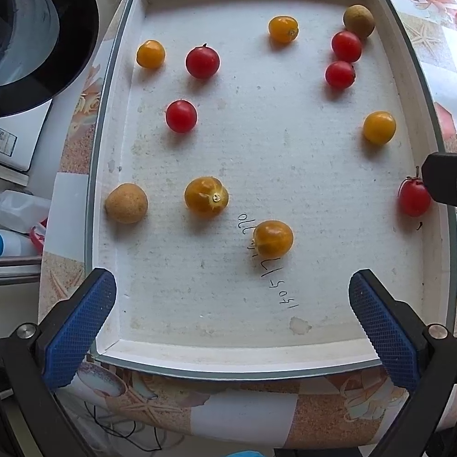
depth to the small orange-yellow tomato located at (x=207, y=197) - 15.0 centimetres
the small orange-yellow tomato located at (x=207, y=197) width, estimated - 2.3 centimetres
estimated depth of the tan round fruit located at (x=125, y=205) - 15.3 centimetres
